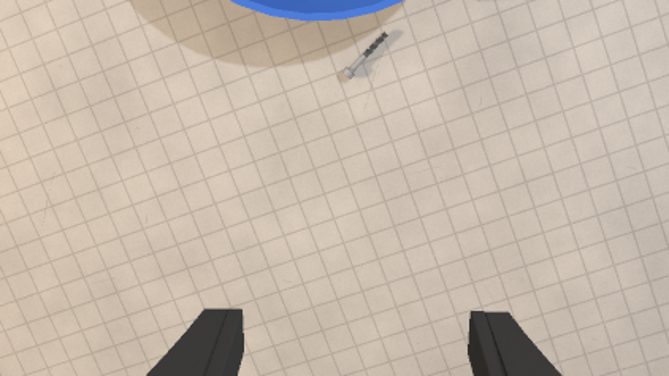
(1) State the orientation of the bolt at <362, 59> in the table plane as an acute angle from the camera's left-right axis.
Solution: Around 47 degrees.
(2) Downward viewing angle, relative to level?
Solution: Around 74 degrees.
